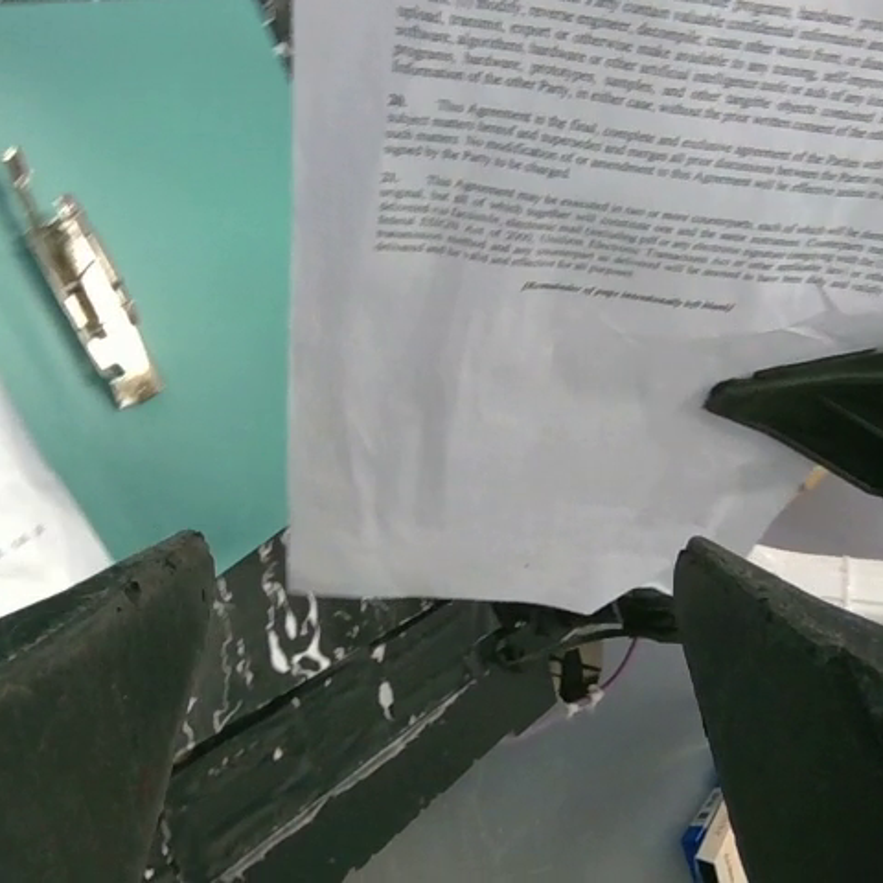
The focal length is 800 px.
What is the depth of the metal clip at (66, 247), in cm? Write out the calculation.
Physical span: about 13.6 cm
Endpoints: (14, 147), (146, 400)
Span in the image = sqrt((146 - 14)^2 + (400 - 147)^2) = 285 px
Depth = focal length * physical span / span in the image = 800 * 13.6 / 285 = 38.2 cm
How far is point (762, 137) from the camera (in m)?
0.217
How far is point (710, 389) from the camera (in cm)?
28.2
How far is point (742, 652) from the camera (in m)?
0.114
